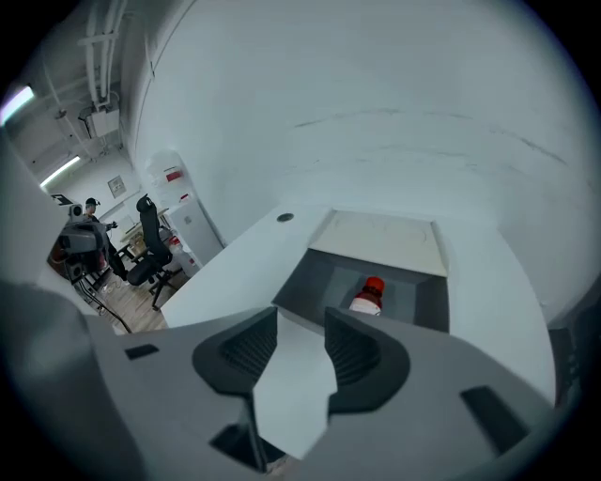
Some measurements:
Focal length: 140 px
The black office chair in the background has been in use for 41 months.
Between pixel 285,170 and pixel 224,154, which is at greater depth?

pixel 224,154

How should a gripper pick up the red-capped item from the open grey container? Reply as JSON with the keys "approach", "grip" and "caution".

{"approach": "come in from above, clear of the container's walls", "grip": "close the fingers gently around the sides of its body", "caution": "avoid squeezing hard or pulling on the cap"}

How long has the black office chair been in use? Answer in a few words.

41 months

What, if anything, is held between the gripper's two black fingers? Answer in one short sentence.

The gripper isn't holding anything.

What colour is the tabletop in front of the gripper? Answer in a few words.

It is white.

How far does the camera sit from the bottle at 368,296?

around 7.1 inches

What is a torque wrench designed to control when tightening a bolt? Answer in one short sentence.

It controls how much turning force is applied to the bolt.

